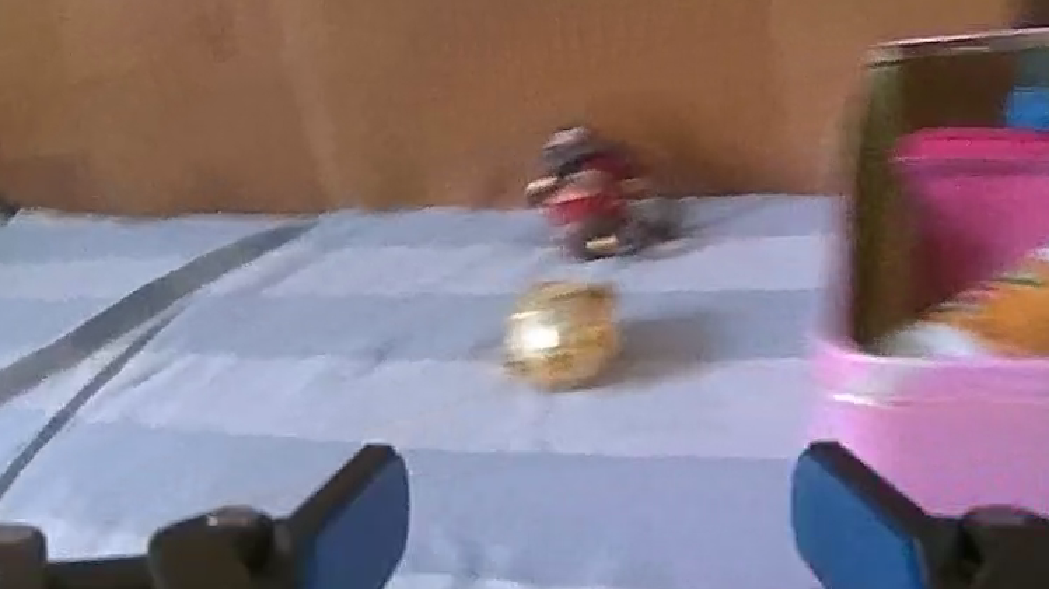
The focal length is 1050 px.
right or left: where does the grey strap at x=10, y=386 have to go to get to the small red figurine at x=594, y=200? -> right
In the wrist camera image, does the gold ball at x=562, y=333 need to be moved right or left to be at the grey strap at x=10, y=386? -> left
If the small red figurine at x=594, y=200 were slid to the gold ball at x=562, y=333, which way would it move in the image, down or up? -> down
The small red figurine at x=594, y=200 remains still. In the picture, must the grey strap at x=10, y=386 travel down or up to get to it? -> up
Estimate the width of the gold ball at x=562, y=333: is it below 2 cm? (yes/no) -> no
